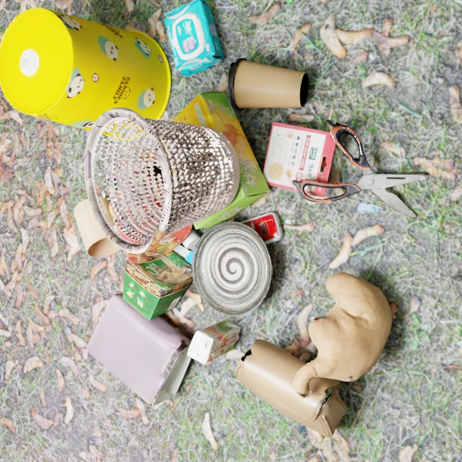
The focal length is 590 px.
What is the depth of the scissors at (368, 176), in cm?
98.8
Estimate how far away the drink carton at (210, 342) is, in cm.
110.5
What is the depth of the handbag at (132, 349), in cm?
119.9
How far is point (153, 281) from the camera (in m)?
1.12
